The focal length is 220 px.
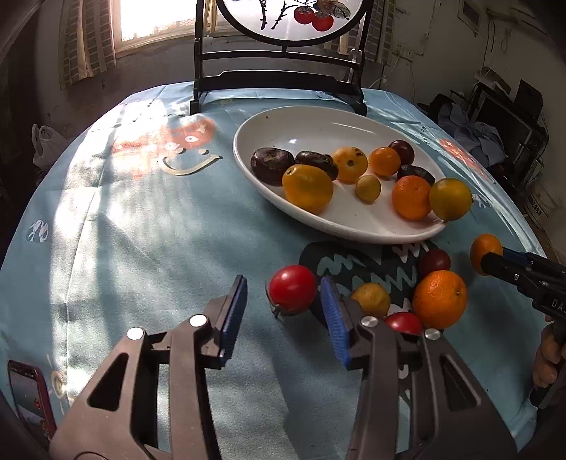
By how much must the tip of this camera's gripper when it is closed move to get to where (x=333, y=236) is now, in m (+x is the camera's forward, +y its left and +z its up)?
(0.046, -0.042, 0.025)

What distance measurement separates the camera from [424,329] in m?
0.12

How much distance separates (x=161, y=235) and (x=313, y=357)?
145 millimetres

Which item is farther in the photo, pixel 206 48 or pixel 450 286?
pixel 206 48

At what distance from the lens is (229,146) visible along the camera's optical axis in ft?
0.83

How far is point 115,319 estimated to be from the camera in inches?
4.27

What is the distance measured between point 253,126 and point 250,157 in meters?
0.06

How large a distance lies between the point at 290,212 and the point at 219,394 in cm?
12.8

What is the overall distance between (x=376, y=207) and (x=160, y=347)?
0.20 m

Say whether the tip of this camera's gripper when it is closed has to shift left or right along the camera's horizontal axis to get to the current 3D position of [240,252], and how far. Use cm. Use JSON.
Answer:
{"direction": "left", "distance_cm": 3.1}

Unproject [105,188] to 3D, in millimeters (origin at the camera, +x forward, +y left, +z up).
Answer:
(182, 201, 41)

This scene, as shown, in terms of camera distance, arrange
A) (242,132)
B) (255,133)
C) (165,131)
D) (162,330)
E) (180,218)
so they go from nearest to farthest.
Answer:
(162,330) → (180,218) → (242,132) → (255,133) → (165,131)

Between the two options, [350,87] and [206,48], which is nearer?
[350,87]

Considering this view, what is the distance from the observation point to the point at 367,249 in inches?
6.75

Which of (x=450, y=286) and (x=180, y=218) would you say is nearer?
(x=450, y=286)

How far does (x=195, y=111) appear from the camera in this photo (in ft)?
1.09

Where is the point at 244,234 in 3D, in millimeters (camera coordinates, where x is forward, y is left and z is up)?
(170, 30, -8)

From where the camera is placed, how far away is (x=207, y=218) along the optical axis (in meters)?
0.18

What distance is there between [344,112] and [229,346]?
342 millimetres

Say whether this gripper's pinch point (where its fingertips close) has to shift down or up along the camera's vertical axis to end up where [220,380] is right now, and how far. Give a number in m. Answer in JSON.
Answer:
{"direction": "down", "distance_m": 0.057}

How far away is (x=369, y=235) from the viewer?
13.7 centimetres

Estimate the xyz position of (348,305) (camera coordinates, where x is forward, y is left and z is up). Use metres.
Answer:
(0.086, -0.028, -0.035)

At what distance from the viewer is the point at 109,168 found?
7.83 inches

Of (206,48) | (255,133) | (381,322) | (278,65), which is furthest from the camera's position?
(278,65)

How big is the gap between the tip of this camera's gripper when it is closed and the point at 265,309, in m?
0.02

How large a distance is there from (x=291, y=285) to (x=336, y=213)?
89mm

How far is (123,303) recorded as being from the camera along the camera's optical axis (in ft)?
0.38
